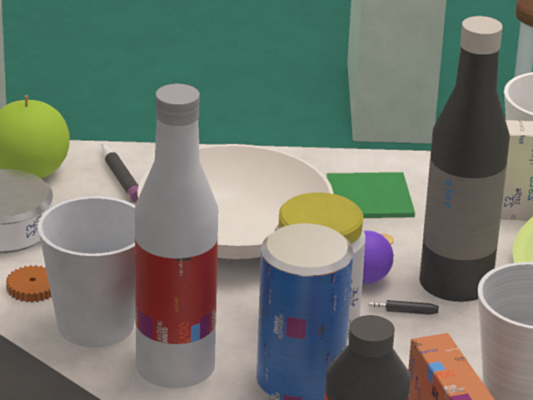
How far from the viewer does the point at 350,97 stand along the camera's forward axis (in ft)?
12.29

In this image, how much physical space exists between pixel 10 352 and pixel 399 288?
1.056 ft

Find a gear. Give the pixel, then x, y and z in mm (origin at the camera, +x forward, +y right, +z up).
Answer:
[28,284], at (1482, -189, -67)

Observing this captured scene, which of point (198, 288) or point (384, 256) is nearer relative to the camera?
point (198, 288)

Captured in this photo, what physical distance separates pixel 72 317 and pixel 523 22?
5.938 ft

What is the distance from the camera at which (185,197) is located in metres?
1.31

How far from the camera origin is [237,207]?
159.9 cm

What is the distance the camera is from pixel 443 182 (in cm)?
144.7

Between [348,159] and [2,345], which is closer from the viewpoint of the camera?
[2,345]

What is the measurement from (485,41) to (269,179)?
291mm

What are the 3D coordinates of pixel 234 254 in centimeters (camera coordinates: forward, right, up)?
(149.9, -2.6, -4.4)

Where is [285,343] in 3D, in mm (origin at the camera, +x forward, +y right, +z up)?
(1342, 13, -103)

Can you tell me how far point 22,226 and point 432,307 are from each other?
0.34 metres

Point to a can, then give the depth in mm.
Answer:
(301,309), 1323 mm

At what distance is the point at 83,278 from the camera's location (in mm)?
1382

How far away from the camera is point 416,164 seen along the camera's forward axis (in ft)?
5.51

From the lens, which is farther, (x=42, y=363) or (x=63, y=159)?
(x=63, y=159)

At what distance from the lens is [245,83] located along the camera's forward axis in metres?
3.80

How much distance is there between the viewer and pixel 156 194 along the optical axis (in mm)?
1314
